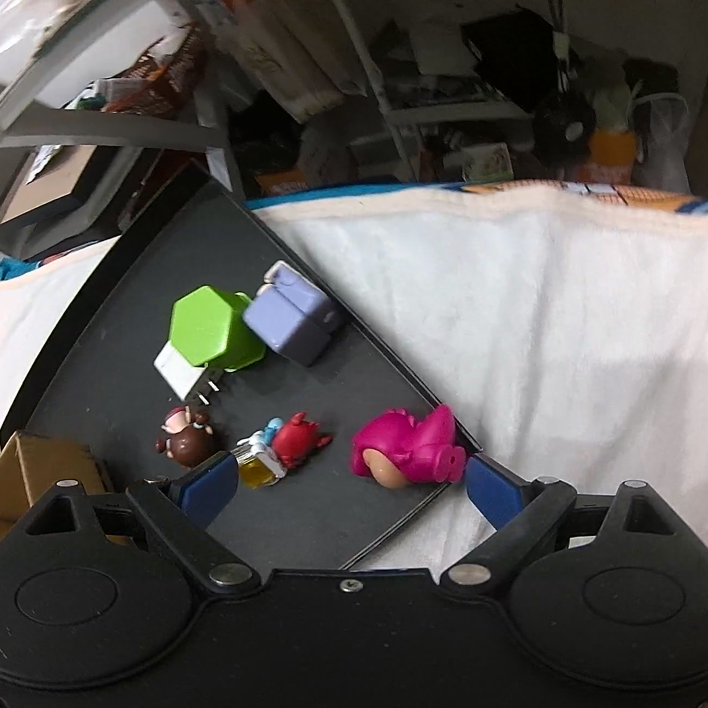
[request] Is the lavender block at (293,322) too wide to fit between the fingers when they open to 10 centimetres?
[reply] no
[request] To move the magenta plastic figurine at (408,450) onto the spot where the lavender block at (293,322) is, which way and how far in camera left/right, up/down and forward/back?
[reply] 5.7 centimetres left, 6.1 centimetres up and 3.6 centimetres forward
